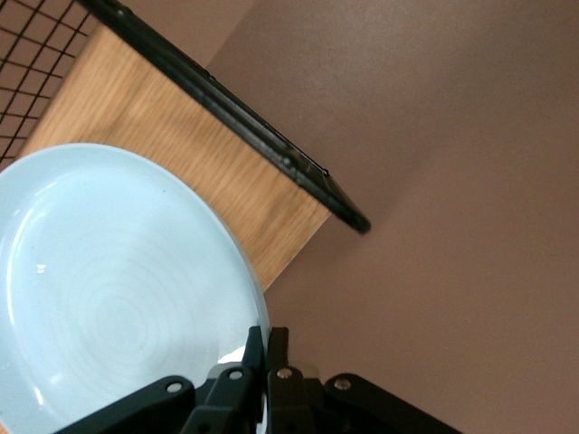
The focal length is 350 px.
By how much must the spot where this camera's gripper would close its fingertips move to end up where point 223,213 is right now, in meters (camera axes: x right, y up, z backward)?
(-0.025, 0.062, -0.022)

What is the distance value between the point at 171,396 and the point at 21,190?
0.440 ft

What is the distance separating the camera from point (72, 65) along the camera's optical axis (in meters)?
0.177

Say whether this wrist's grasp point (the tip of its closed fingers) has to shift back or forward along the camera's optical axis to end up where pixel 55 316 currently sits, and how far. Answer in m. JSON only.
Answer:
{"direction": "forward", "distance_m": 0.025}

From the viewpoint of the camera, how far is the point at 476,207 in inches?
13.24

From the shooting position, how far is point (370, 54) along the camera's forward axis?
318 millimetres

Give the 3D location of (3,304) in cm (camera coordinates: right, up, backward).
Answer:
(-15.8, -4.7, -18.9)

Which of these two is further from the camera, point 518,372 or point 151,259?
point 518,372

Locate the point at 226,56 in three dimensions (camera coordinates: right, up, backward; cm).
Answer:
(-6.1, 15.2, -32.6)

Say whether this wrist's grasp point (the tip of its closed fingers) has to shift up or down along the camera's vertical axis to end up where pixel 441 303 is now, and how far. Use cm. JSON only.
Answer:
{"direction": "down", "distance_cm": 2.7}

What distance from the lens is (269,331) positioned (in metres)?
0.153

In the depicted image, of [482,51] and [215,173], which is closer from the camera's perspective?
[215,173]

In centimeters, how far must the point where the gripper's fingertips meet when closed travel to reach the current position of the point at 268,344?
2.1

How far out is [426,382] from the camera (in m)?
0.375

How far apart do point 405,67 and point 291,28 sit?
0.110 meters

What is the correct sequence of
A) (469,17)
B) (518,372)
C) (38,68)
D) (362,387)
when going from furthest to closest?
(518,372)
(38,68)
(469,17)
(362,387)

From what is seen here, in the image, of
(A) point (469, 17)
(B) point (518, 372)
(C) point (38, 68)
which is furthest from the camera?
(B) point (518, 372)

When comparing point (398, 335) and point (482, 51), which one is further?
point (398, 335)

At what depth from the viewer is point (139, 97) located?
6.97 inches

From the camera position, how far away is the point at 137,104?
0.584 feet

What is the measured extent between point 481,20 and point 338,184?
7.51 inches

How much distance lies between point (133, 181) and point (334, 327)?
0.902 ft

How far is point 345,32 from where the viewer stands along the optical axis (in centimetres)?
31.5

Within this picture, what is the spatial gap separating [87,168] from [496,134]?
1.088 ft

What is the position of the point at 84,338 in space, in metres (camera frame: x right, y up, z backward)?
(-0.112, -0.065, -0.188)

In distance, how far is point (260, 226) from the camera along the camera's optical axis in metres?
0.185

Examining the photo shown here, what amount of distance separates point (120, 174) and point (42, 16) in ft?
0.938
